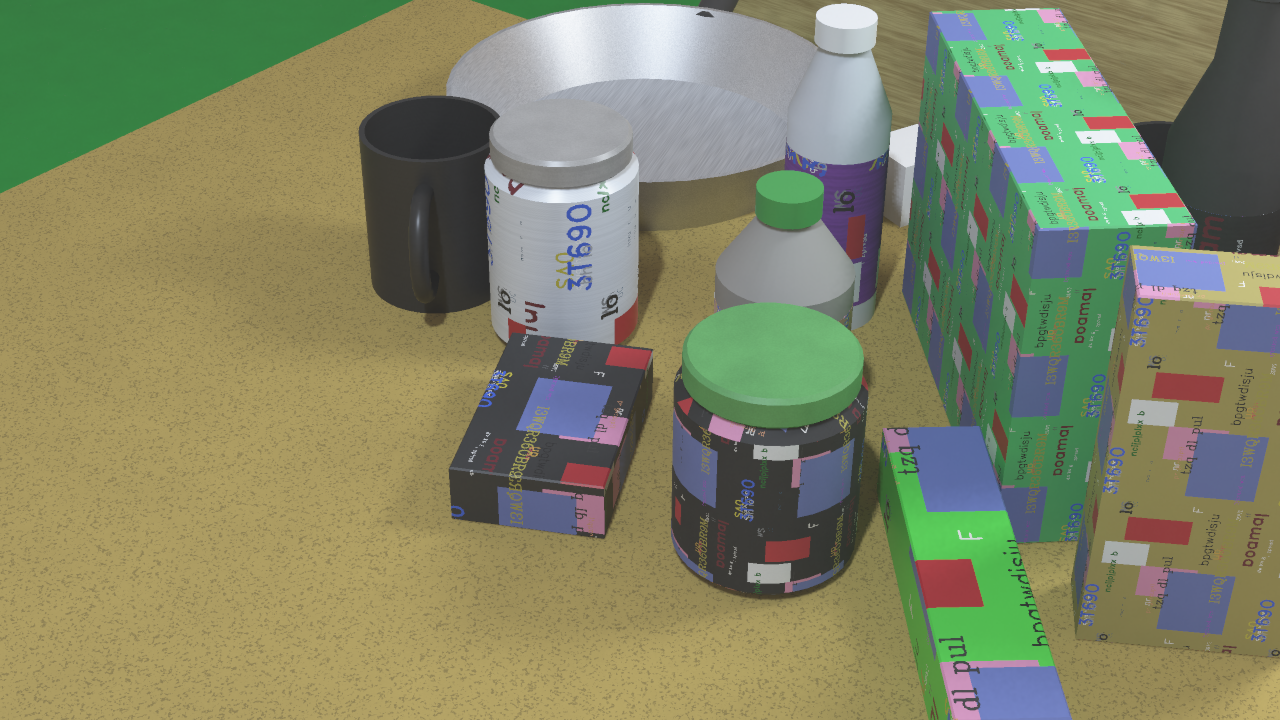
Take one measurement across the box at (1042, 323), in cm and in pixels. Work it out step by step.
Real size ≈ 25.1 cm
Edge pixels: (1021, 542), (1072, 29)
Apparent size = √((1072 − 1021)² + (542 − 29)²) = 516 px
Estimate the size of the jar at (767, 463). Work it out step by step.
Real size ≈ 12.6 cm
Edge pixels: (761, 594), (775, 303)
Apparent size = √((775 − 761)² + (594 − 303)²) = 291 px
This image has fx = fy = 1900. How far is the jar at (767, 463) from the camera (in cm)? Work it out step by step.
Distance from the camera = focal length × real size / apparent size = 1900 × 12.6 / 291 = 82.3 cm
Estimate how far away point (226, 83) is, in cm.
264.8
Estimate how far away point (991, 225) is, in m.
0.835
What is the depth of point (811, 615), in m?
0.816
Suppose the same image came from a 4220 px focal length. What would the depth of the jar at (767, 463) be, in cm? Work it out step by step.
Distance from the camera = focal length × real size / apparent size = 4220 × 12.6 / 291 = 182.7 cm
